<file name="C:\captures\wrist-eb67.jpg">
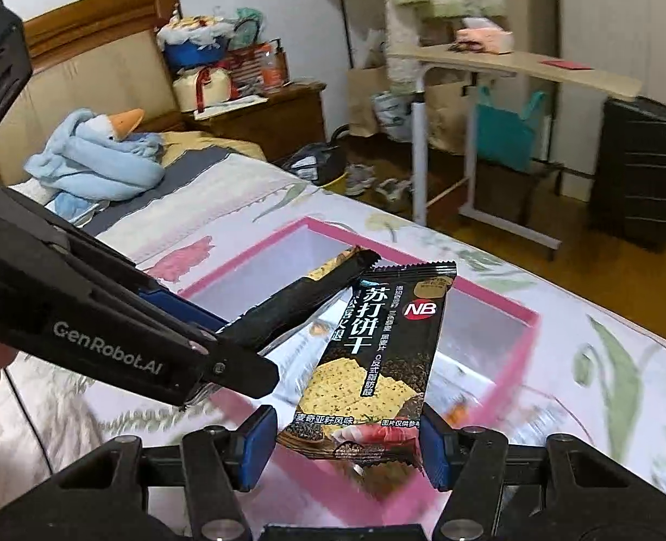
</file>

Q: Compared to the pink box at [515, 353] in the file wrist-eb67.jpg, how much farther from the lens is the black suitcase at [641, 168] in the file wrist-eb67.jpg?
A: About 80.7cm.
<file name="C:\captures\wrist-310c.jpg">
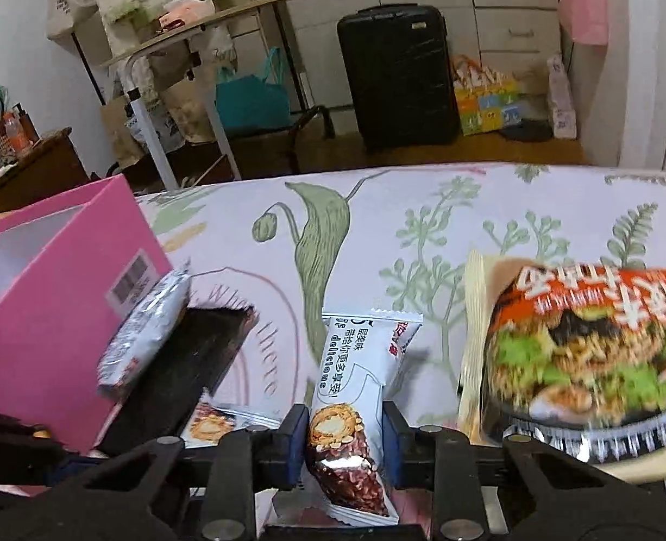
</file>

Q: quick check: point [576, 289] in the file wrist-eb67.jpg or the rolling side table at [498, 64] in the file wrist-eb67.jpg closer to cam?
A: The rolling side table at [498, 64] in the file wrist-eb67.jpg is closer.
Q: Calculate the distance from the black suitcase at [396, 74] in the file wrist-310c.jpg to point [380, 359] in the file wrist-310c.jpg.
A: It's about 136.3cm.
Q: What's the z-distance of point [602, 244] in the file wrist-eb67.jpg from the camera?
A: 125.2cm.
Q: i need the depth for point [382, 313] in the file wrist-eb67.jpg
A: 18.6cm or so.
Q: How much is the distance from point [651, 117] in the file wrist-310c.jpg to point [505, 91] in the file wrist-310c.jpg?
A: It's about 66.7cm.
